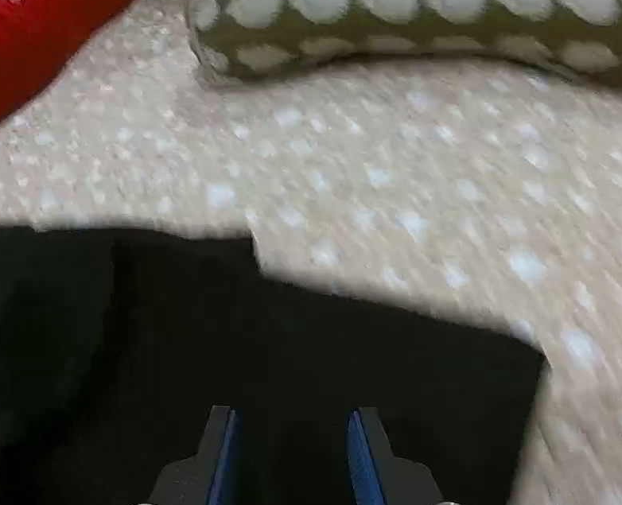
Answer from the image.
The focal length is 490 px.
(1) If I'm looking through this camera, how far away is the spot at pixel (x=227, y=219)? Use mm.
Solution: The spot at pixel (x=227, y=219) sits about 262 millimetres away.
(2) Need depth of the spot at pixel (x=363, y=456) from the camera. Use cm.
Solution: Roughly 9.5 centimetres from the viewpoint.
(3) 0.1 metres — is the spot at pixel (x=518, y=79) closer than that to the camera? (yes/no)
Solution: no
